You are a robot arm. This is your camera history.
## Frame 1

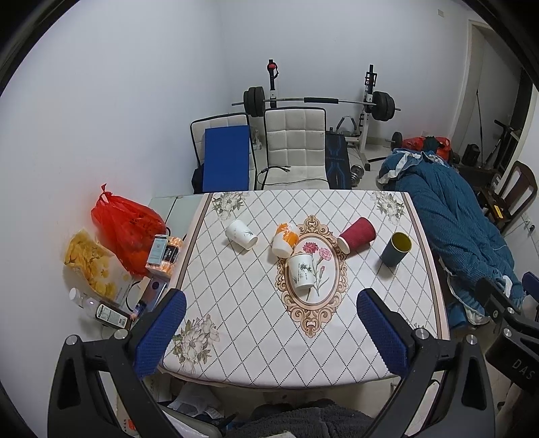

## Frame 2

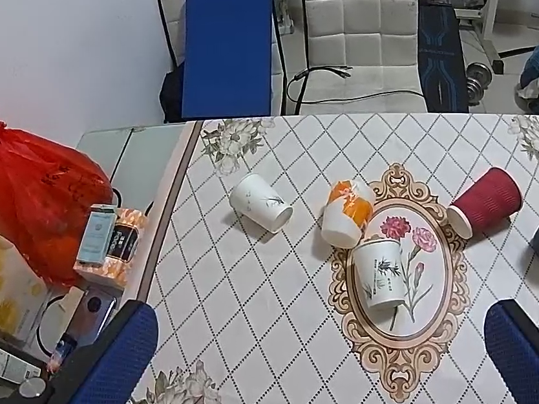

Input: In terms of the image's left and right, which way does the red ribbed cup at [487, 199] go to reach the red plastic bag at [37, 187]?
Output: Left
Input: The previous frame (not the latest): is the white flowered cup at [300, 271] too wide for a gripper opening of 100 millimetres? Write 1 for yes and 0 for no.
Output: 0
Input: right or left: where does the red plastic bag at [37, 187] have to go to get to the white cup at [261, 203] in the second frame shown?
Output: Right
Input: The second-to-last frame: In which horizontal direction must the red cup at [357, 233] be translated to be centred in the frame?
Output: Left
